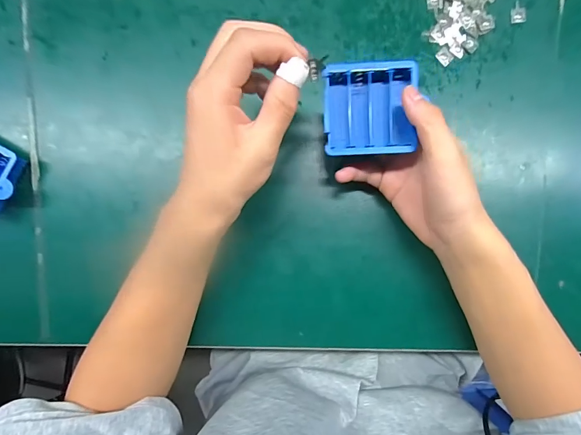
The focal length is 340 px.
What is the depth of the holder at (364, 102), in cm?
25.8
